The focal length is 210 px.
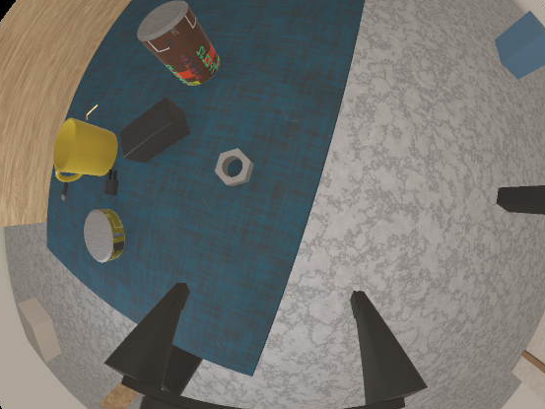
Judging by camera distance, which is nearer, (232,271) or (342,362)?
(232,271)

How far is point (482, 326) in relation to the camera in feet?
2.614

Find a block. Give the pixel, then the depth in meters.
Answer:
[154, 131], 0.219 meters

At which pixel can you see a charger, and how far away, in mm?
(111, 184), 266 mm

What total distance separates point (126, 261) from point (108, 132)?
216 millimetres

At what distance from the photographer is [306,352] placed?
37.44 inches

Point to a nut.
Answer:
(226, 163)

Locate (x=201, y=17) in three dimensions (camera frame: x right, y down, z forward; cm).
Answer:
(-13.3, -34.3, 26.6)

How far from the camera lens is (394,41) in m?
0.874

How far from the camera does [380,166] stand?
0.905 meters

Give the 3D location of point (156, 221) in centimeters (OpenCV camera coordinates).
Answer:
(-16.7, 2.2, 27.2)

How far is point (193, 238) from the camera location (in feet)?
0.871

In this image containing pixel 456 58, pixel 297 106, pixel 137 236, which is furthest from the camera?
pixel 456 58

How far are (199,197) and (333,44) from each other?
11.47 inches

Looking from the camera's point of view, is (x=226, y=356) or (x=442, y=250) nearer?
(x=226, y=356)

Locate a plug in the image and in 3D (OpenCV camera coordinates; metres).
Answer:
(64,191), at (-0.445, -0.034, 0.297)

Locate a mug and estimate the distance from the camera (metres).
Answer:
(86, 150), 0.217 metres

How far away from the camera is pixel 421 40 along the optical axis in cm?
84.7

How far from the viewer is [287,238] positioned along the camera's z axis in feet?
0.825

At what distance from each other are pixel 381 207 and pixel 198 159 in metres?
0.890

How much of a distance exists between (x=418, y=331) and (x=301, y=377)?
75.7cm

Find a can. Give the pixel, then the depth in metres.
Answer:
(179, 42), 0.170 metres

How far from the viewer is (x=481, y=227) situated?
0.823 metres
